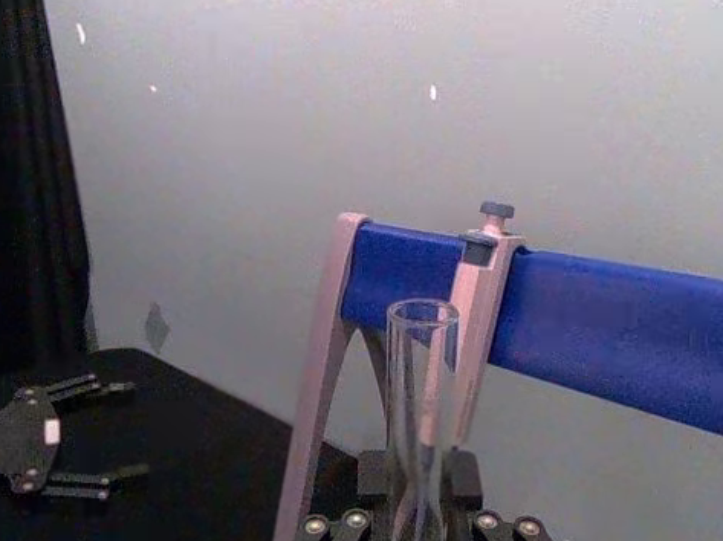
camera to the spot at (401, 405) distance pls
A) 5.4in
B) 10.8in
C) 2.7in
A
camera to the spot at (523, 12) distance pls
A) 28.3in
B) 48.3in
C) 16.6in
C
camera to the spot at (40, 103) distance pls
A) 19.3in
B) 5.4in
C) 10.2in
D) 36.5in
D
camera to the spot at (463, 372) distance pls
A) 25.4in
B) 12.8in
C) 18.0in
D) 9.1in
B
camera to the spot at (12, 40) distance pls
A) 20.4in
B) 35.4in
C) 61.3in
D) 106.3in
B
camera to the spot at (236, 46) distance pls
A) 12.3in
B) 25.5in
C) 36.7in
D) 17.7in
B
